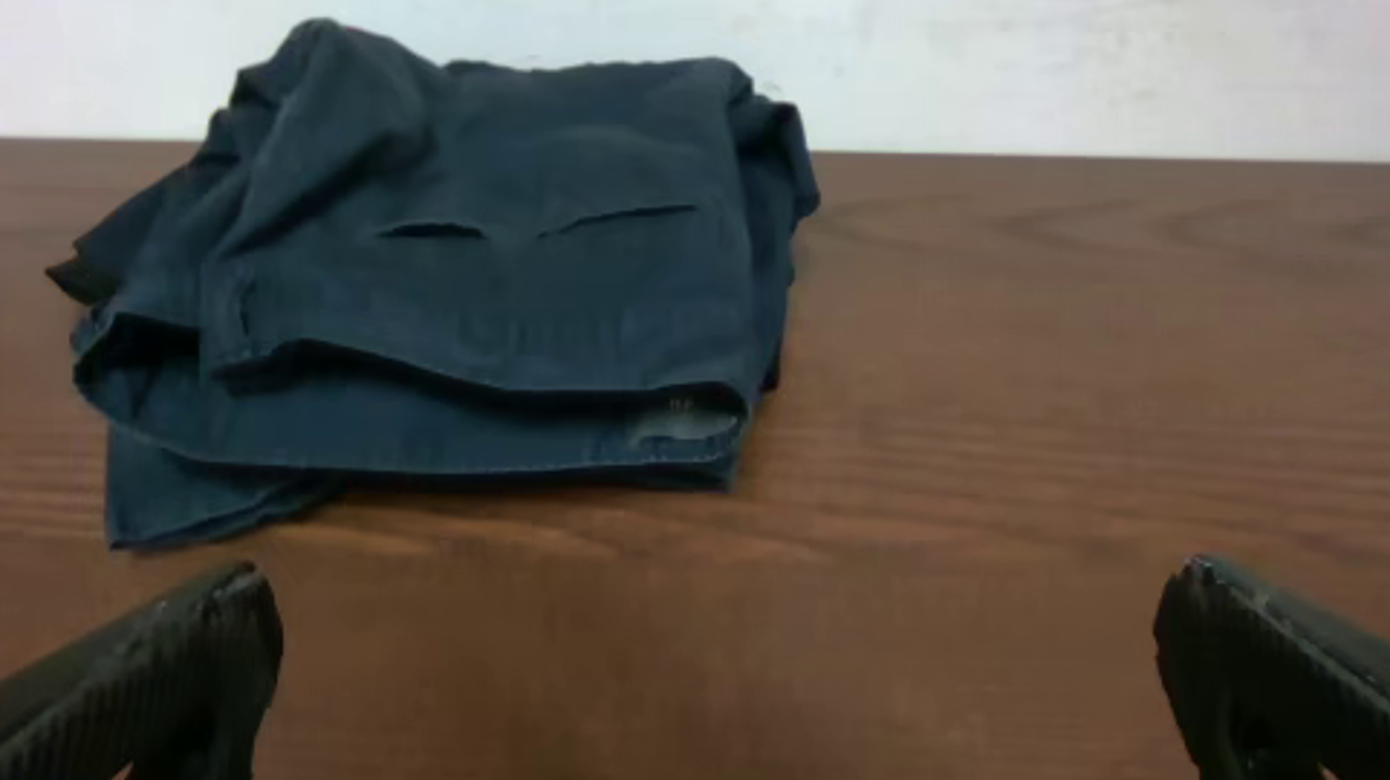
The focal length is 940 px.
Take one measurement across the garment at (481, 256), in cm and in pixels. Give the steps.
Physical span ~ 32.8 cm
Edges: (79, 299), (795, 223)
Span in pixels = sqrt((795 - 79)**2 + (299 - 223)**2) = 720 px
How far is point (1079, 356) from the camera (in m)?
0.428
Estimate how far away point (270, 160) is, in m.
0.344
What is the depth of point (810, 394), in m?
0.400
